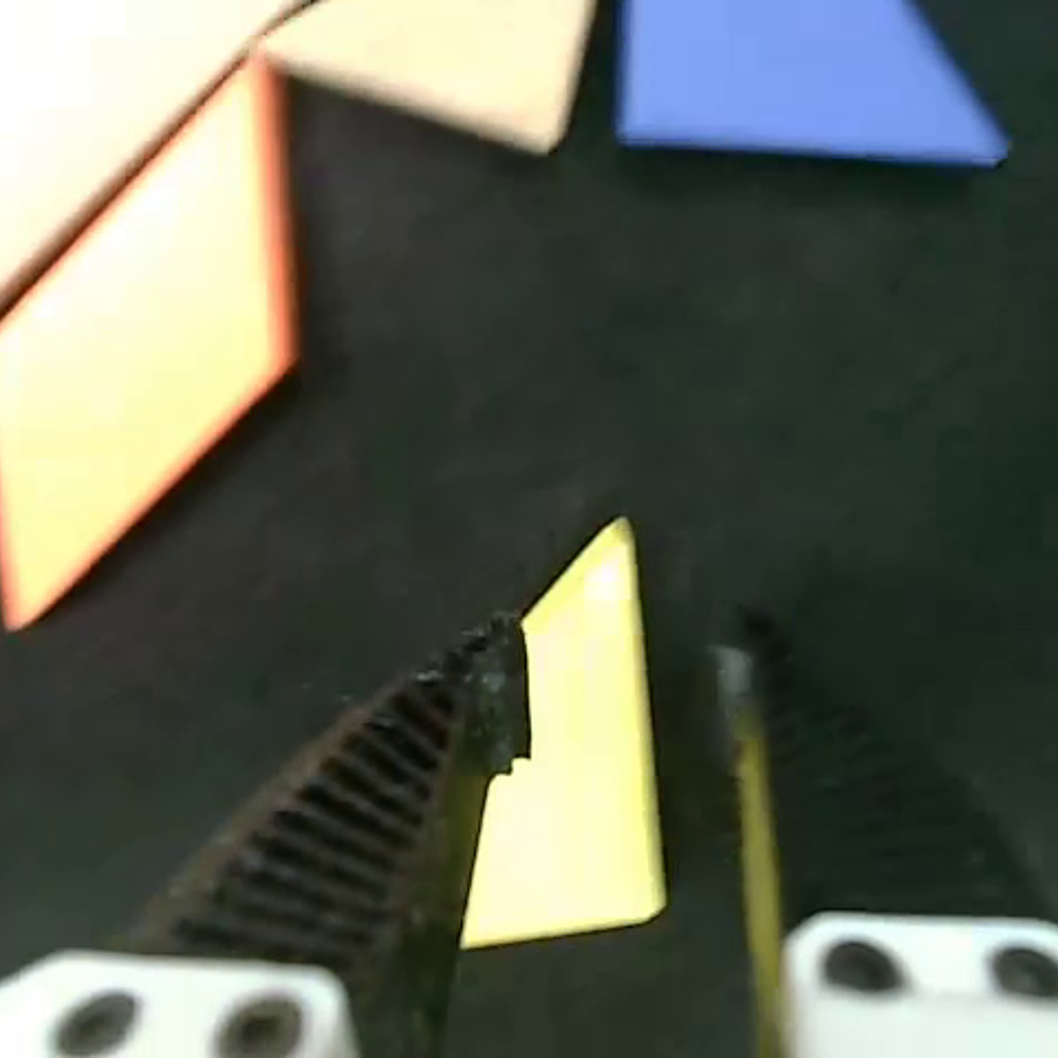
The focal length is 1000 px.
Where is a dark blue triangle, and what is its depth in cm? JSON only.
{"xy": [796, 76], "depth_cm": 12.3}
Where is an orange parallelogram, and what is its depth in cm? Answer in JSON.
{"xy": [124, 406], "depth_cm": 12.3}
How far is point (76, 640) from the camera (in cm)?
13.9
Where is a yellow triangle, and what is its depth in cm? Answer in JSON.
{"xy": [578, 761], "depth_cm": 15.8}
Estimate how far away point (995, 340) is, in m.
0.152
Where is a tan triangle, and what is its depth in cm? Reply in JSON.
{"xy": [455, 54], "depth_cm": 11.7}
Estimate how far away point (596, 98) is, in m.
0.126
